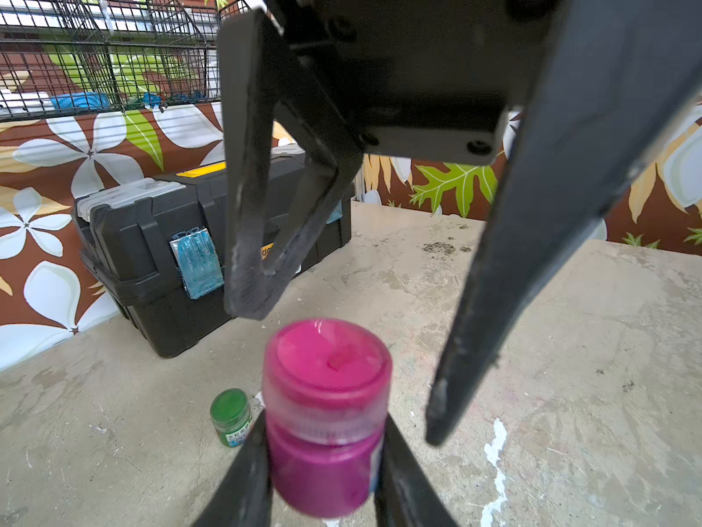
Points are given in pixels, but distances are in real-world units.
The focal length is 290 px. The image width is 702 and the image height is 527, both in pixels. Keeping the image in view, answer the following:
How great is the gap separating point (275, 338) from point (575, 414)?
0.315m

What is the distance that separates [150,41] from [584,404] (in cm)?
68.2

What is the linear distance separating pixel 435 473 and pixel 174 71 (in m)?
0.588

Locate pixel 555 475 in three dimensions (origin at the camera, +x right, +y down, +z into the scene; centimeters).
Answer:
(15.3, 15.0, 23.8)

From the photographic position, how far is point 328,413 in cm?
6.2

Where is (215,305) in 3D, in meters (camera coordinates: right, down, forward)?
(-0.184, 0.052, 0.387)

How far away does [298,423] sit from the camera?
0.211 ft

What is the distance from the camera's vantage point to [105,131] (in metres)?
0.426

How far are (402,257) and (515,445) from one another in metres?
0.326

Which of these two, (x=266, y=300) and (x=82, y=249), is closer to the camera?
(x=266, y=300)

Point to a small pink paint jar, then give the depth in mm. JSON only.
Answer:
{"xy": [324, 474], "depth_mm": 67}

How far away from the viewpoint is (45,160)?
1.252ft

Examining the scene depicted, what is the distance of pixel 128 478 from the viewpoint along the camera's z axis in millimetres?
244

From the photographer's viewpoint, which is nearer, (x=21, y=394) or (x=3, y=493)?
(x=3, y=493)

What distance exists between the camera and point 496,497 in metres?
0.227

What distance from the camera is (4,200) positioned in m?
0.359

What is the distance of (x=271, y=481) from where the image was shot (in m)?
0.080

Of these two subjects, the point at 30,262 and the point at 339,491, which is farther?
the point at 30,262
